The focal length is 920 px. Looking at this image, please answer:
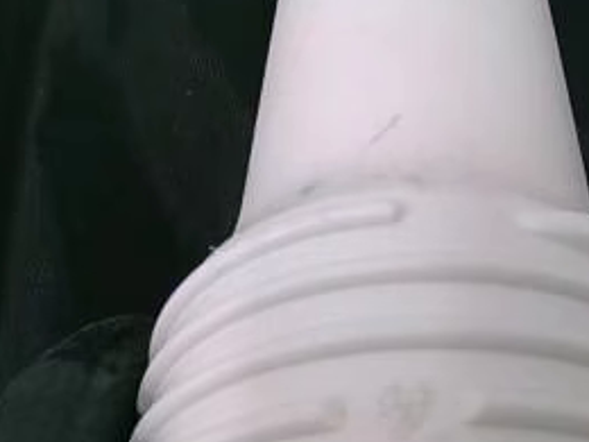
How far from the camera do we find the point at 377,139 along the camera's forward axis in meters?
0.079

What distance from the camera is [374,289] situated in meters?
0.063

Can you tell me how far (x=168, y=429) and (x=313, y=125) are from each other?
3.1 cm

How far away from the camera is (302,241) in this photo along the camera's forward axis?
0.068 metres

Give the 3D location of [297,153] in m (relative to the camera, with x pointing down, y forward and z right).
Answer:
(-0.006, 0.082, 0.000)

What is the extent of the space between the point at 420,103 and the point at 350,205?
18 mm

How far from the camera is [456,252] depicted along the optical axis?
64mm

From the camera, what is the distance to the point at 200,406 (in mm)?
63

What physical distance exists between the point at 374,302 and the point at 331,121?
0.079ft

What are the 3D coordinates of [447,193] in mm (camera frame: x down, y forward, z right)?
(-2, 72, 12)

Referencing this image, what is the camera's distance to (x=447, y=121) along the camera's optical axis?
0.081 metres

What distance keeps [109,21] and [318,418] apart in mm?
130

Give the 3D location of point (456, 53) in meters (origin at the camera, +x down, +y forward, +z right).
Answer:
(-0.016, 0.089, 0.016)

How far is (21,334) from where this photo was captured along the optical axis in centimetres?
12.4

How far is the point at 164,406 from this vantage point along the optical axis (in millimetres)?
64

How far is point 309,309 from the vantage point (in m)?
0.064

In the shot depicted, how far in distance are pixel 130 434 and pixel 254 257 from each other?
17 mm

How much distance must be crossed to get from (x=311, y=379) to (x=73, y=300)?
73mm
